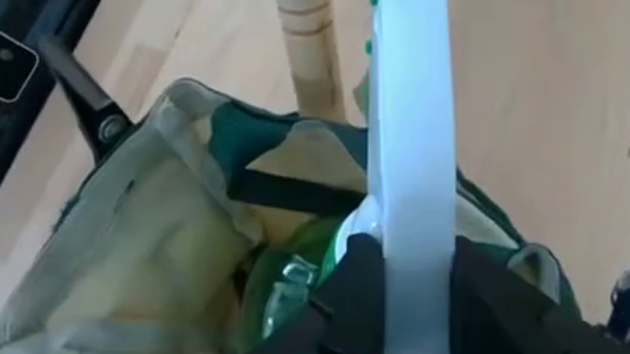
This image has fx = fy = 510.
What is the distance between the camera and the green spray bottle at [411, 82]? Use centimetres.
Around 9.5 centimetres.
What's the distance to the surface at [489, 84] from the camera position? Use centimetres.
Looks like 27.0 centimetres.
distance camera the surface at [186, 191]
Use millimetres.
Maybe 183 millimetres.
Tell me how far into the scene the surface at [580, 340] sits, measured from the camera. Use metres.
Estimated at 0.061 metres.
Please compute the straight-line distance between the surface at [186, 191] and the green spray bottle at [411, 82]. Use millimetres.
Roughly 111 millimetres.
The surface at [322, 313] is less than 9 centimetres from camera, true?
yes
